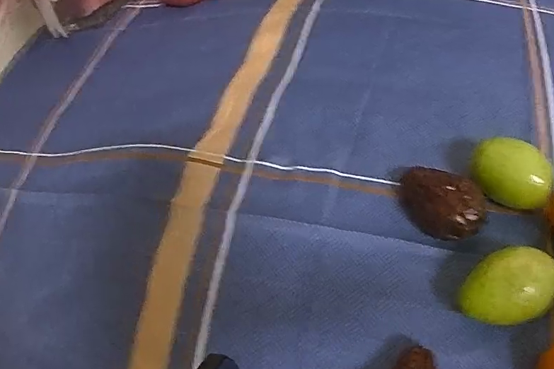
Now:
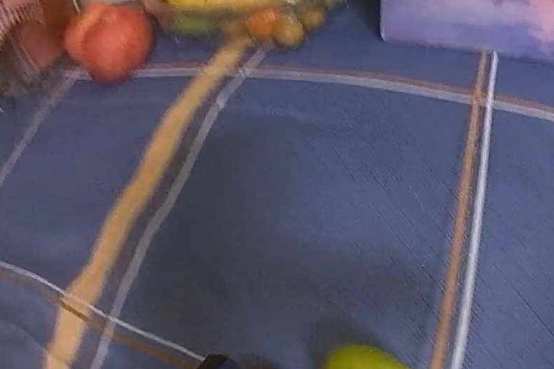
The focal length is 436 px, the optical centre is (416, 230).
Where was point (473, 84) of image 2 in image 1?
out of view
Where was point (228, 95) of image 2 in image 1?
[320, 3]
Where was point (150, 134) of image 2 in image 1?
[250, 33]
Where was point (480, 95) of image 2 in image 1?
[526, 3]
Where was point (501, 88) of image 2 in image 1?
[540, 0]
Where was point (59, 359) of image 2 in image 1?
[190, 204]
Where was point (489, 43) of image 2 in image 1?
out of view
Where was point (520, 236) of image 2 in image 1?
out of view
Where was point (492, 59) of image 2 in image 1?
out of view
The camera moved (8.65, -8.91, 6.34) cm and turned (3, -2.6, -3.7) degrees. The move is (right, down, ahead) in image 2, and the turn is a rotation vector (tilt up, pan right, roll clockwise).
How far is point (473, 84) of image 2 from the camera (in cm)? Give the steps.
In image 1: out of view, so can't triangulate
Depth: about 31.6 cm
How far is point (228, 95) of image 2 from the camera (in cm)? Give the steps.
In image 1: (320, 3)
Lens distortion: too large to triangulate
Depth: about 30.5 cm
